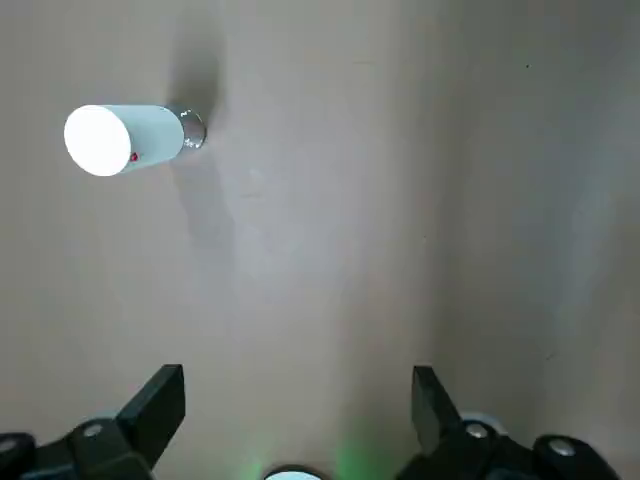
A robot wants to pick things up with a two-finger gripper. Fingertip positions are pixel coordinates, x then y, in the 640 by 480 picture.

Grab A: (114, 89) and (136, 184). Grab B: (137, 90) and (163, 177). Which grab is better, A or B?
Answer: A

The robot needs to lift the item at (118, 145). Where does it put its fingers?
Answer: [[107, 94], [129, 181]]

